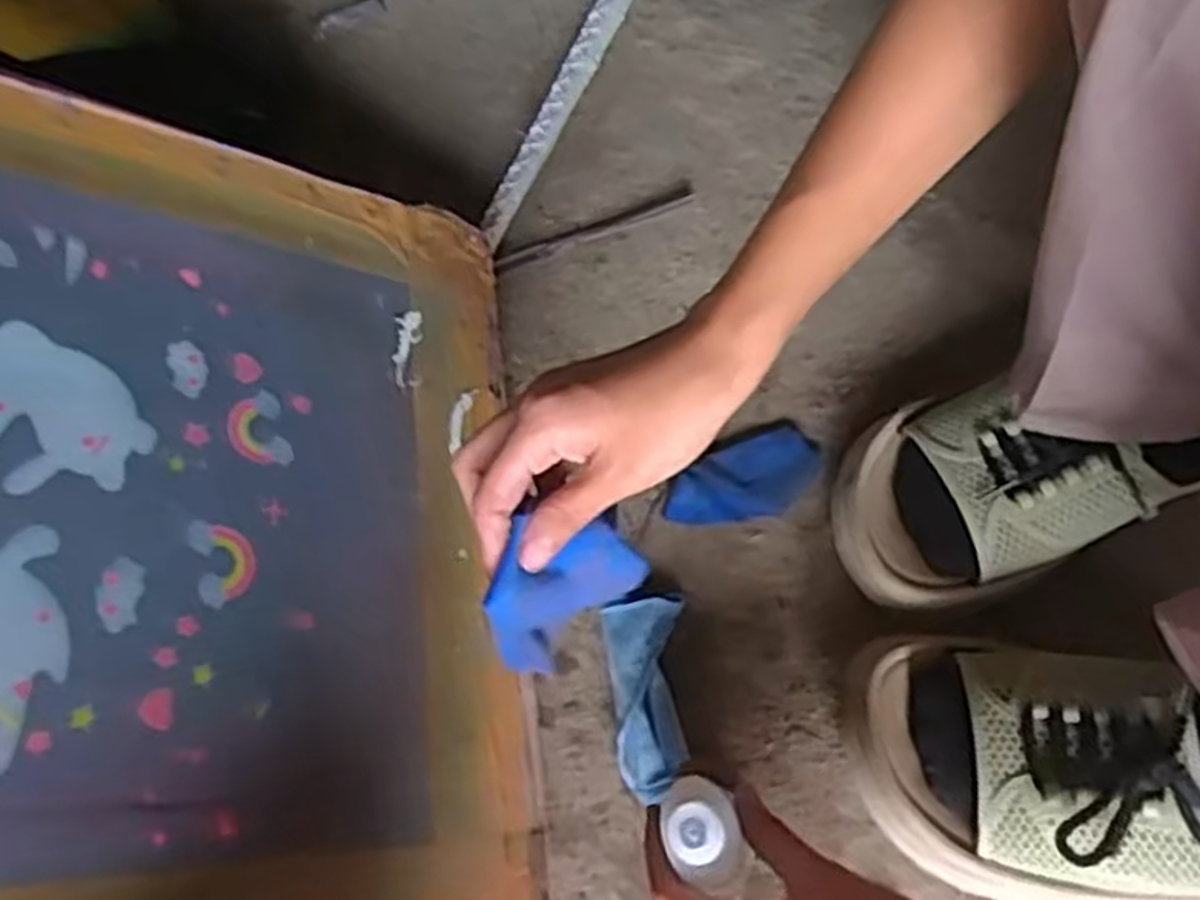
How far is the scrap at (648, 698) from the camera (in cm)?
48.2
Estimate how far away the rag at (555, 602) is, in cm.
39.3
